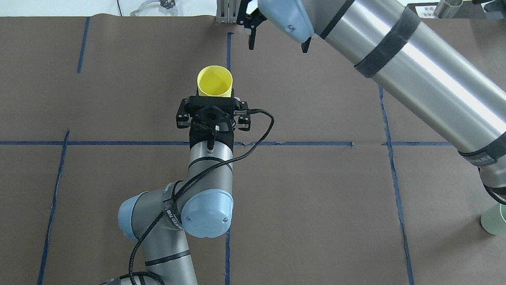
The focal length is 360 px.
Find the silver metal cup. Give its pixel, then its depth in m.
(444, 9), 1.074 m
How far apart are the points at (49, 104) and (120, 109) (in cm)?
18.4
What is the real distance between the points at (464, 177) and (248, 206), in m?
0.52
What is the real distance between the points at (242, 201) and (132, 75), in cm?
45.7
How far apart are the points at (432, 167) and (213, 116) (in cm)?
59.7
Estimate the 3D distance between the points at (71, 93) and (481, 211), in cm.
104.1
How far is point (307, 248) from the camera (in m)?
0.81
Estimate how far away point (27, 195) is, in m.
0.85
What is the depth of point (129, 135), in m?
0.90
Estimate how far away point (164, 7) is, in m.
1.18
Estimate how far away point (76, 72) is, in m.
0.97
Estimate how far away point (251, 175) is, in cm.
86.6
